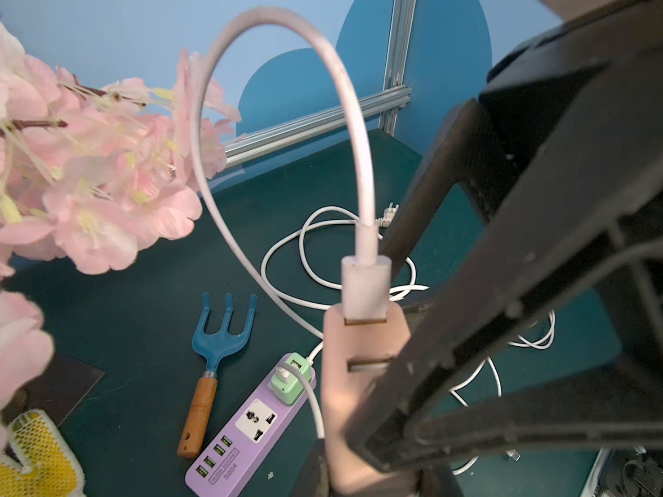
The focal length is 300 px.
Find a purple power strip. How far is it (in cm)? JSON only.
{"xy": [244, 468], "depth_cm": 30.1}
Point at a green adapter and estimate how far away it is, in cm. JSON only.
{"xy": [290, 379], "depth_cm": 32.5}
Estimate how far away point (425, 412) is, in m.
0.070
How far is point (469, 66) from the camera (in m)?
0.614
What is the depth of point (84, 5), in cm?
35.5
